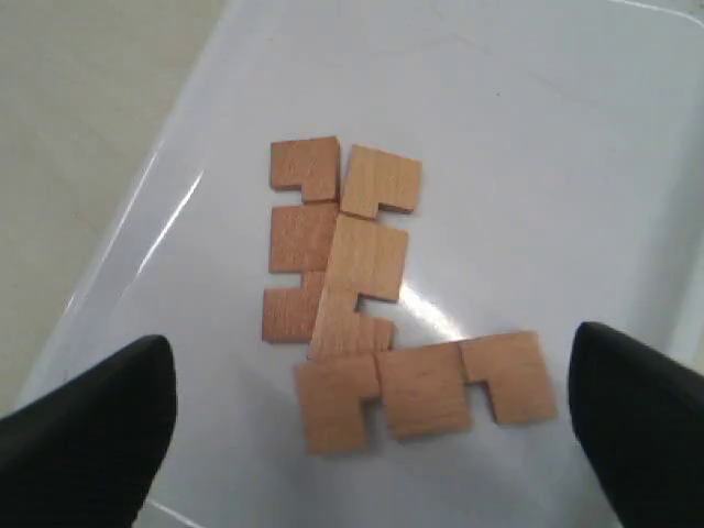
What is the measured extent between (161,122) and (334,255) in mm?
94

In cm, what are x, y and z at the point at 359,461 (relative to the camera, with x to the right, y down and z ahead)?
(0.3, 7.0, 17.5)

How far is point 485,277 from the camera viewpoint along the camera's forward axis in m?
0.183

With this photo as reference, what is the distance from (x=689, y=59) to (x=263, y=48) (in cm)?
15.8

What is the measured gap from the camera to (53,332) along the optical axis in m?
0.204

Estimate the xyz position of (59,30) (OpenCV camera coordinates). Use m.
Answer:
(-0.131, -0.095, 0.246)

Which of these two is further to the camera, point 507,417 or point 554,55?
point 554,55

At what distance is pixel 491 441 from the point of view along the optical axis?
16.9 centimetres

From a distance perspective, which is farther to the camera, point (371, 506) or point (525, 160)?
point (525, 160)

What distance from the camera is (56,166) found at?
224mm

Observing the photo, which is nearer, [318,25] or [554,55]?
[554,55]

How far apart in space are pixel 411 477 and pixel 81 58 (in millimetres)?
216

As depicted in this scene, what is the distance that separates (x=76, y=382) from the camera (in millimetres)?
94

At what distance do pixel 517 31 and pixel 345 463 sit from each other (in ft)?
0.549

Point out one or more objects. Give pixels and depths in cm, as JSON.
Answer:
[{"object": "tray", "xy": [550, 166], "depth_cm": 19.0}]

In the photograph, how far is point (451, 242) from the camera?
188 millimetres

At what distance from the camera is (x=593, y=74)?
0.197 metres

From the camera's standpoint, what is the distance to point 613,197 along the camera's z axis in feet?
0.601
